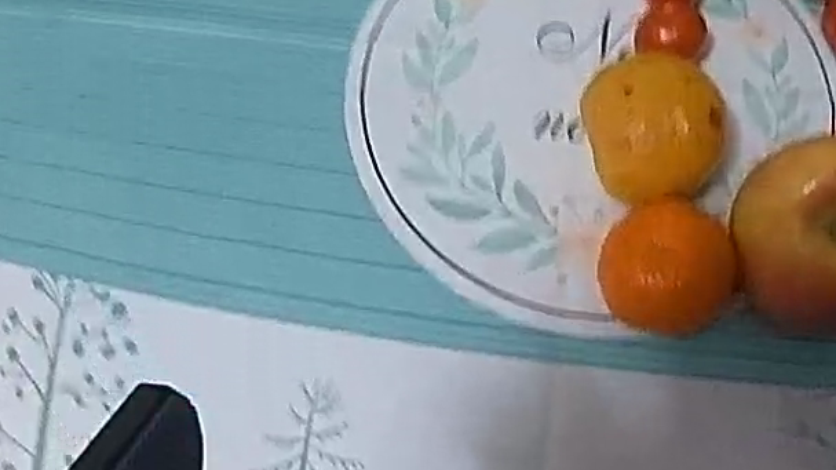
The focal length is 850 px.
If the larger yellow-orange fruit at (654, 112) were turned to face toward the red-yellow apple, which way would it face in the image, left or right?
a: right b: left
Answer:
a
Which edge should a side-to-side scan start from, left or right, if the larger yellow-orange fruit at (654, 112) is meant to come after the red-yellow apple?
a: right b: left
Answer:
a
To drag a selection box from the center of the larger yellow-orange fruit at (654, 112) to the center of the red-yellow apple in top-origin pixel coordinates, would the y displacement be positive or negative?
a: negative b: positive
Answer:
b
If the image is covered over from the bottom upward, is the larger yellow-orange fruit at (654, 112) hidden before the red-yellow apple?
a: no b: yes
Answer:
a
